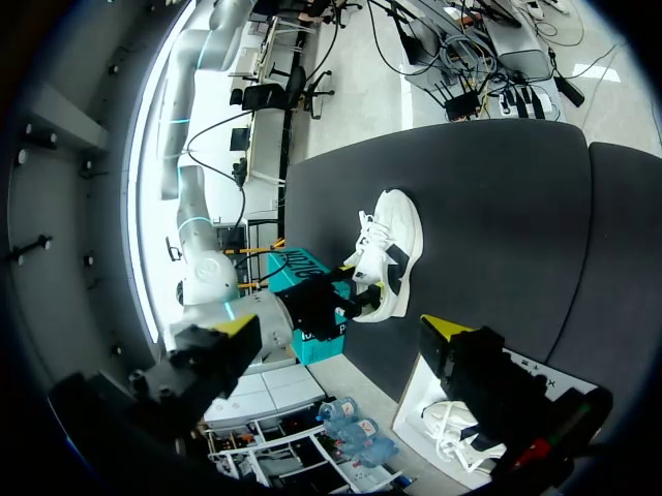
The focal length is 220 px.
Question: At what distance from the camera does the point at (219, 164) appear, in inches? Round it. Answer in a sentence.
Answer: Seen from the camera, the point at (219, 164) lies at a depth of 107 in.

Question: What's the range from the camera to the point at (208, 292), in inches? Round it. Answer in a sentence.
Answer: The point at (208, 292) is at a depth of 11 in.

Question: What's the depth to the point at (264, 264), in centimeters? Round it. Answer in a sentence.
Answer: The point at (264, 264) appears at a camera distance of 343 cm.

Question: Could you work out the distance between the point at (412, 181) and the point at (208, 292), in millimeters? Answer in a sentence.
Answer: The point at (412, 181) and the point at (208, 292) are 434 mm apart.

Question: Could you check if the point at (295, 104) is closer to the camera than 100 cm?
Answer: no

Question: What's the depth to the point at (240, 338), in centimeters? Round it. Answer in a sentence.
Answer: The camera sees the point at (240, 338) at a depth of 8 cm.

